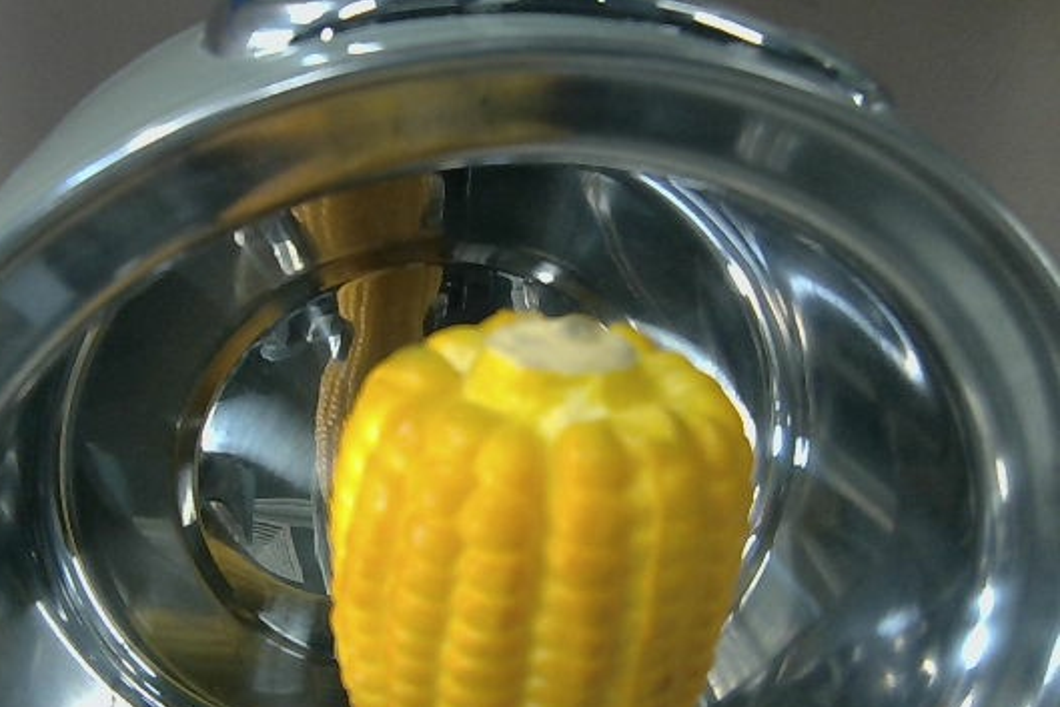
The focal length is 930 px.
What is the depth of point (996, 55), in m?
0.268
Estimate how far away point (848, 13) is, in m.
0.257
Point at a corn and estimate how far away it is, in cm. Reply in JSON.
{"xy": [542, 501], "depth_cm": 10.1}
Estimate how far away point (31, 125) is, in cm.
23.9
